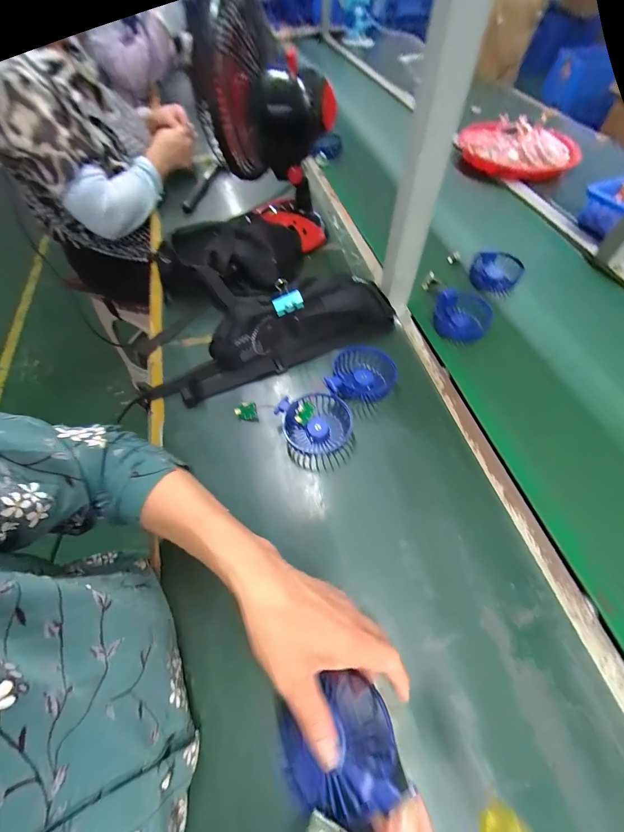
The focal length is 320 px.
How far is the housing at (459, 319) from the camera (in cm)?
53.9
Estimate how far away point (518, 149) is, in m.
0.780
